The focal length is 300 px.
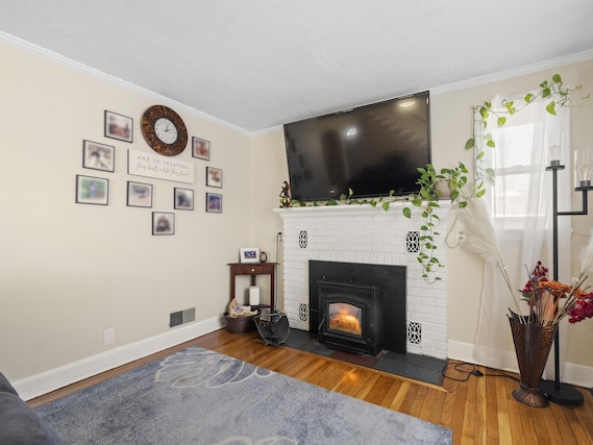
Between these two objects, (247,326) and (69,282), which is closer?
(69,282)

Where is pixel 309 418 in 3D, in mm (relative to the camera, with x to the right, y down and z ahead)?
(77, 1160, 1746)

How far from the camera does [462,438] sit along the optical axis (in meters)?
1.56

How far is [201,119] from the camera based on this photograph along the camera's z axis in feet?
10.3

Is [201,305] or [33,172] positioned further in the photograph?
[201,305]

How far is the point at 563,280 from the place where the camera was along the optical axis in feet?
6.77

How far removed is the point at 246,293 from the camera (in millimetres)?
3602

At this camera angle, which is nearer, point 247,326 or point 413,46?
point 413,46

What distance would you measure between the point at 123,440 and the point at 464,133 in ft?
10.3

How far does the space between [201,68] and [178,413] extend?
2388mm

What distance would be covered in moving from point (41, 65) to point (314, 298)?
2894 millimetres

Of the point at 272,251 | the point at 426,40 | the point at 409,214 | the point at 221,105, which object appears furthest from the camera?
the point at 272,251

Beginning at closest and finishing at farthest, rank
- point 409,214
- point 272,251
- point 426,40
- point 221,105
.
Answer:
1. point 426,40
2. point 409,214
3. point 221,105
4. point 272,251

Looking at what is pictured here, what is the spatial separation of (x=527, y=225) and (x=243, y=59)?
7.96 feet

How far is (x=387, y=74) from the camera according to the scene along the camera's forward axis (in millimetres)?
2342

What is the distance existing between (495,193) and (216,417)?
2.53 meters

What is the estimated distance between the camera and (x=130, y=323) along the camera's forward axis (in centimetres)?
254

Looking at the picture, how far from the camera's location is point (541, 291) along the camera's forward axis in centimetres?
185

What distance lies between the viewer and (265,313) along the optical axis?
128 inches

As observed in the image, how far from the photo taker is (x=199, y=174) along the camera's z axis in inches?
123

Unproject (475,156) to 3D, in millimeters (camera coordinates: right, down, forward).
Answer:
(1459, -533, 2362)

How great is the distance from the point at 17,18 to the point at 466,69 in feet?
9.82

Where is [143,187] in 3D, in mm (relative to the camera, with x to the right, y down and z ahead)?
(-1344, -312, 2629)
